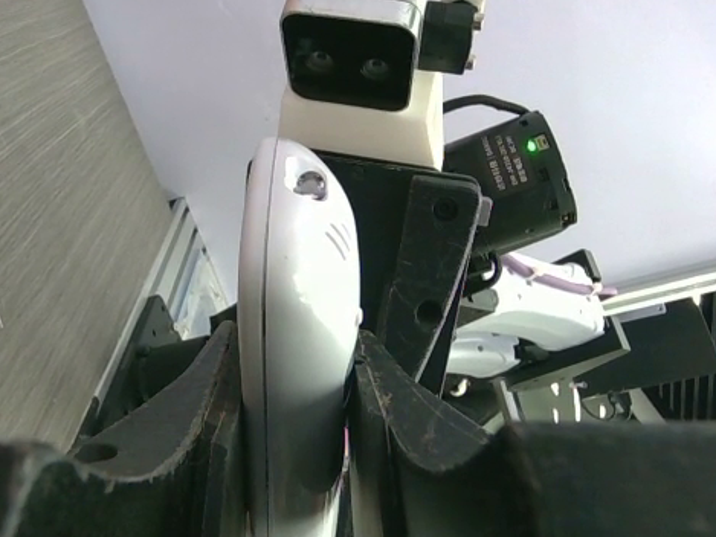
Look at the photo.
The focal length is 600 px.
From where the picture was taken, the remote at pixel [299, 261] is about 8.9 cm away.
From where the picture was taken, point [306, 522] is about 10.7 cm away.
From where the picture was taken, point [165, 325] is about 54.8 cm away.
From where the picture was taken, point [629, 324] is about 98.9 cm away.
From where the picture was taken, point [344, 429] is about 10.9 cm away.
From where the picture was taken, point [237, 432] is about 10.3 cm away.
